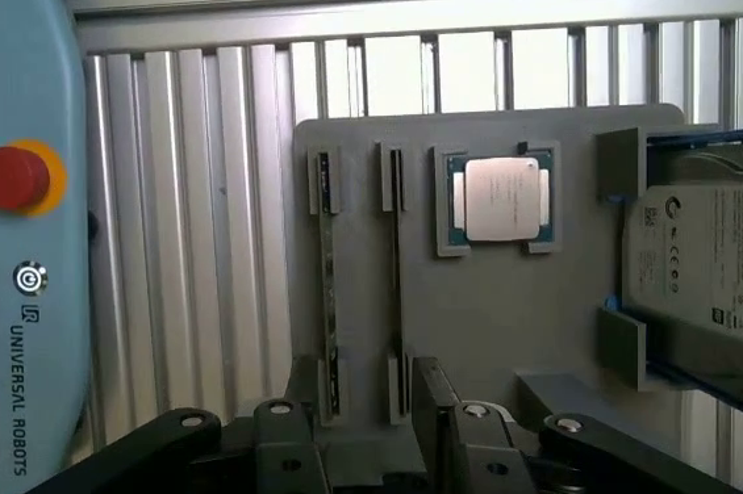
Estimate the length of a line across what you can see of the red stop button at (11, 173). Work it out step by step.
Actual size ≈ 2.8 cm
Endpoints: (11, 147), (11, 209)
Size in the image = 209 − 147 = 62 px
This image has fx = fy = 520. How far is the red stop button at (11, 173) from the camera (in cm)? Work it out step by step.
Depth = focal length × actual size / size in the image = 520 × 2.8 / 62 = 23.5 cm
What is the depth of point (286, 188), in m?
0.29
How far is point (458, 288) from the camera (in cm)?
28.2
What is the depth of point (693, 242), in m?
0.22
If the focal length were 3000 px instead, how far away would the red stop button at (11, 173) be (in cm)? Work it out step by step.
Depth = focal length × actual size / size in the image = 3000 × 2.8 / 62 = 135.5 cm
